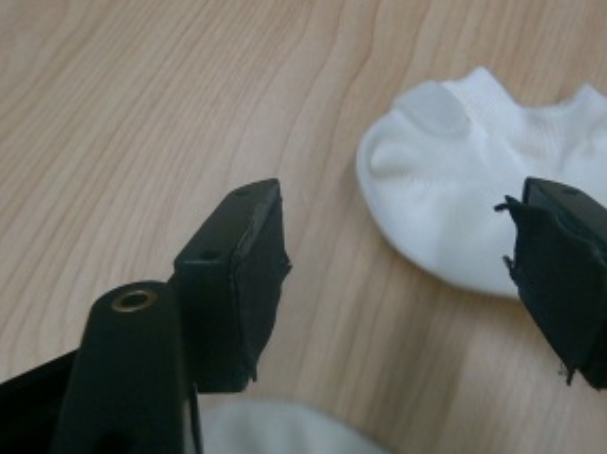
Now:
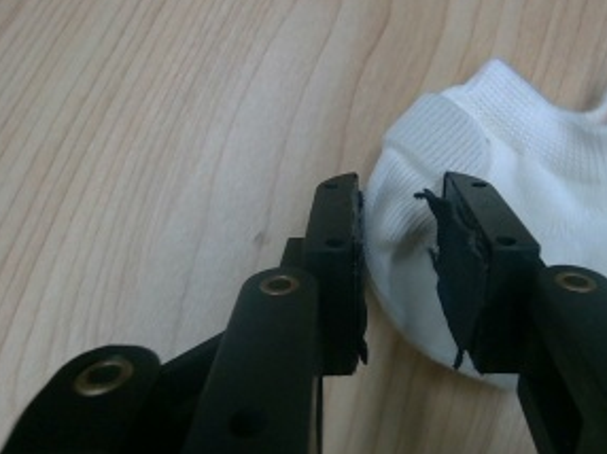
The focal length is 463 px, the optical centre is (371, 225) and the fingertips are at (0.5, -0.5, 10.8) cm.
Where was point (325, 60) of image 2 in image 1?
[321, 80]
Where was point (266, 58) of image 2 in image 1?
[276, 77]
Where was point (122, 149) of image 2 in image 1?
[161, 139]
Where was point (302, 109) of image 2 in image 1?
[301, 114]
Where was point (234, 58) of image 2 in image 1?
[251, 77]
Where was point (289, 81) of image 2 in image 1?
[293, 94]
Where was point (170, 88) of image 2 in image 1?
[201, 96]
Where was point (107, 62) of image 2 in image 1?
[154, 77]
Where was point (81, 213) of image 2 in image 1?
[127, 183]
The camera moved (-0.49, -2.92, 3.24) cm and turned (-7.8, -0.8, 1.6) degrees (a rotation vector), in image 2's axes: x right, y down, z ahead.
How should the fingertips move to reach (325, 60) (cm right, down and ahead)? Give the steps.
Match in image 1: (321, 80)
Lens distortion: small
With the camera's turn undone = (321, 80) rotated by (7.8, 0.8, -1.6) degrees = (320, 9)
Disparity in y = 9 − 60 = -51 px
Pixels from centre = 9 − 225 = -216 px
Depth = (focal length × move down − pixels from centre × move ahead) ÷ disparity = (463 × (-2.92) − (-216) × 3.24) ÷ (-51) = (-1351.96 − (-699.84)) ÷ (-51) = -652.12 ÷ (-51) = 12.8 cm
Right of the camera = (x − centre x) × depth ÷ focal length = (325 − 371) × 12.8 ÷ 463 = -1.3 cm
Down from the camera = (y − centre y) × depth ÷ focal length = (60 − 225) × 12.8 ÷ 463 = -4.6 cm
Offset = (right, down, depth) − fingertips = (-1.3, -4.6, 12.8) − (0.5, -0.5, 10.8) = (-1.8, -4.1, 2.0) cm
Between the fingers? no
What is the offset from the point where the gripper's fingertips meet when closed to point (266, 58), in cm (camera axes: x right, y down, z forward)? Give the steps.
Match in image 1: (276, 77)
Lens distortion: small
With the camera's turn undone = (276, 77) rotated by (7.8, 0.8, -1.6) degrees = (272, 7)
Disparity in y = 7 − 58 = -51 px
Pixels from centre = 7 − 225 = -218 px
Depth = (focal length × move down − pixels from centre × move ahead) ÷ disparity = (463 × (-2.92) − (-218) × 3.24) ÷ (-51) = (-1351.96 − (-706.32)) ÷ (-51) = -645.64 ÷ (-51) = 12.7 cm
Right of the camera = (x − centre x) × depth ÷ focal length = (266 − 371) × 12.7 ÷ 463 = -2.9 cm
Down from the camera = (y − centre y) × depth ÷ focal length = (58 − 225) × 12.7 ÷ 463 = -4.6 cm
Offset = (right, down, depth) − fingertips = (-2.9, -4.6, 12.7) − (0.5, -0.5, 10.8) = (-3.4, -4.1, 1.9) cm
Between the fingers? no
